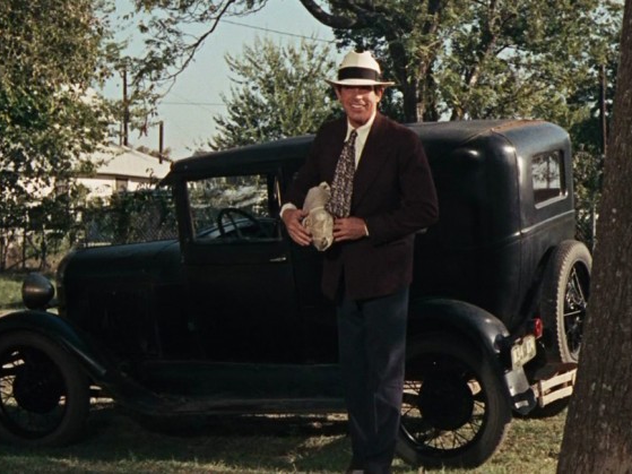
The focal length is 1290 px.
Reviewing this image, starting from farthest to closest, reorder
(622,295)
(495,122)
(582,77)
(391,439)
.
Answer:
(582,77) → (495,122) → (391,439) → (622,295)

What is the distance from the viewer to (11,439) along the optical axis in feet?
26.7

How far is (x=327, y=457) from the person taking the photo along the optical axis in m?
7.46

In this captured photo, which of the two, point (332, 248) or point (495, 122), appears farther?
point (495, 122)

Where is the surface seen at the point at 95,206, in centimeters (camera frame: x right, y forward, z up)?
(-468, 2726, 65)

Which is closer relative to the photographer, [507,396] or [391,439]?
[391,439]

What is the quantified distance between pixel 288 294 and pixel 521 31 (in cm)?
2549

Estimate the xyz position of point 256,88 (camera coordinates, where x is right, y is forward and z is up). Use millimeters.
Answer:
(-2362, 50684, 5839)

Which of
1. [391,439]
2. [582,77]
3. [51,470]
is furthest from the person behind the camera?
[582,77]

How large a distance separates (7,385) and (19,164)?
22.4m

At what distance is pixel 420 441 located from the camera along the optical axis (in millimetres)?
7192

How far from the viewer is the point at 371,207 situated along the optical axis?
17.9 feet

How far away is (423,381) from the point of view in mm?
7153

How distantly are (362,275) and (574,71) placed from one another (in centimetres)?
2932

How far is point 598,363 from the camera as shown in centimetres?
456

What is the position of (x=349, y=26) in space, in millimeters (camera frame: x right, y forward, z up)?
(802, 30423, 4976)

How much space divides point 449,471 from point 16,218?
22990 millimetres

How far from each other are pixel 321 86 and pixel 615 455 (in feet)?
147

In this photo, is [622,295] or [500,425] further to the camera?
[500,425]

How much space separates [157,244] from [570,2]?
82.7 feet

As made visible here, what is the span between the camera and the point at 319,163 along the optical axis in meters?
5.67

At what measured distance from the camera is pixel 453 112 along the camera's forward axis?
102 feet

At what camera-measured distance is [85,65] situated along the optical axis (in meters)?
20.3
